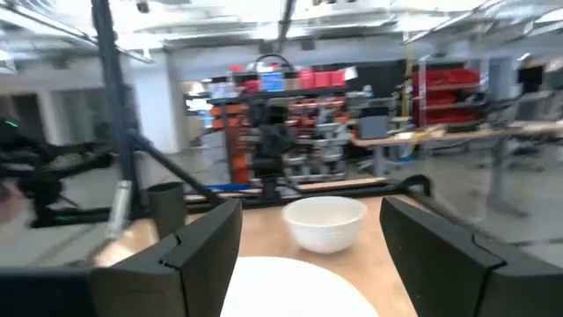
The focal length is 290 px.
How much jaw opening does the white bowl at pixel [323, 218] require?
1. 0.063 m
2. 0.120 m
2.
